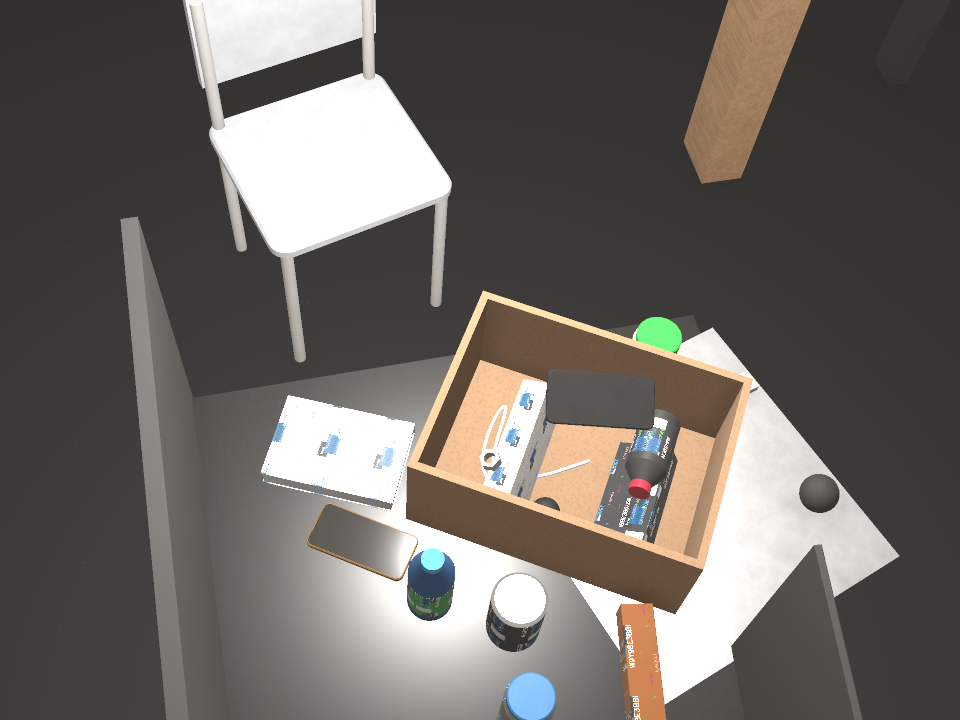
the phone at 600,400–the nut at 495,463 distance: 0.17 m
depth to the phone at 600,400: 1.58 m
d(the box at 523,442, the ball at 819,493): 0.44 m
dist the surface at 700,610 to the surface at 835,467: 1.31 m
